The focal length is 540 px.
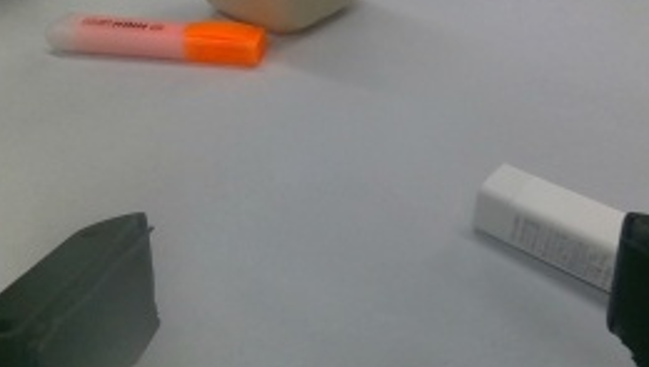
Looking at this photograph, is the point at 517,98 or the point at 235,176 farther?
the point at 517,98

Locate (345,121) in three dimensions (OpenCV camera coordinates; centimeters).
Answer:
(1.0, -2.8, 25.0)

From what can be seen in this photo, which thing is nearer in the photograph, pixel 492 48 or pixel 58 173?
pixel 58 173

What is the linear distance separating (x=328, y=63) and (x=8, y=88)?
0.533 feet

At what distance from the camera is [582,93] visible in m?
0.264

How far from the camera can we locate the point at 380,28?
12.58 inches

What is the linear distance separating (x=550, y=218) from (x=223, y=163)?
0.128 m

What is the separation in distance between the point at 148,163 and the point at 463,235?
0.429 feet

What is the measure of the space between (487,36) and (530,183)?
0.506ft

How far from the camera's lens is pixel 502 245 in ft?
0.621

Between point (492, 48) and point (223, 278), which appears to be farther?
point (492, 48)

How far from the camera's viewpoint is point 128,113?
10.12 inches

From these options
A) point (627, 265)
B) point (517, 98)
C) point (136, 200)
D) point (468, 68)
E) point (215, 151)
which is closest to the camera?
point (627, 265)

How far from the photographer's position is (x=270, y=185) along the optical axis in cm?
21.6

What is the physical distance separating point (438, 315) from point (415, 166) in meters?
0.074

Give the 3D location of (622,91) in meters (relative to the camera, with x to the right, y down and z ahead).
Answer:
(0.147, -0.045, 0.266)

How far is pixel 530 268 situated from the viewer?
0.181 meters

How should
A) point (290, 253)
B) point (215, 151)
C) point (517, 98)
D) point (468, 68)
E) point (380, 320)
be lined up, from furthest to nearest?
point (468, 68) → point (517, 98) → point (215, 151) → point (290, 253) → point (380, 320)

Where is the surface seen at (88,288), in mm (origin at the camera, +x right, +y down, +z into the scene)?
(-31, 14, 70)

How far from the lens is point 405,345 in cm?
16.0

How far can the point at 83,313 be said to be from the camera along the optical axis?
0.224 feet

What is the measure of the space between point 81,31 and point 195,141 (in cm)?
11.3

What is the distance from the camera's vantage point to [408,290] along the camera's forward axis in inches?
6.92
